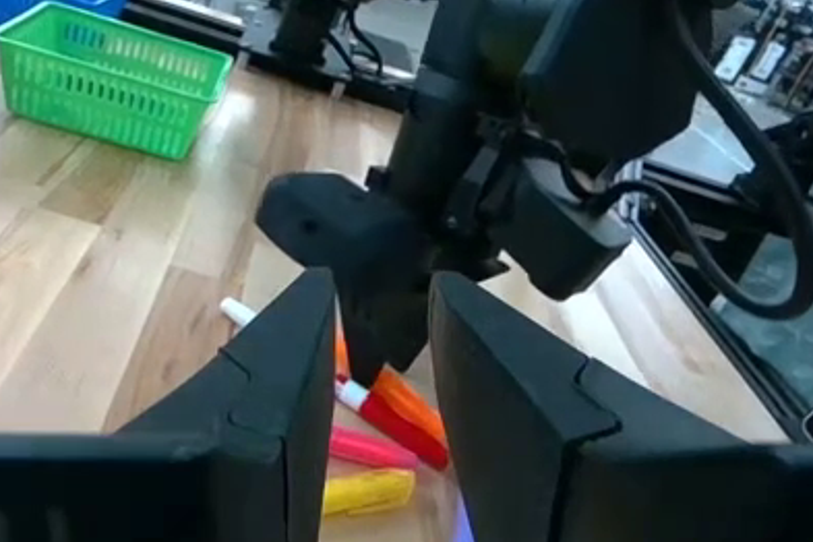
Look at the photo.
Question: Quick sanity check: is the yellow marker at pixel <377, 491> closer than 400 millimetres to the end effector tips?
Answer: Yes

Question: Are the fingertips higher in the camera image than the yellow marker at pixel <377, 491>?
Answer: Yes

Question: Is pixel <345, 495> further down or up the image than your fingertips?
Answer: Down

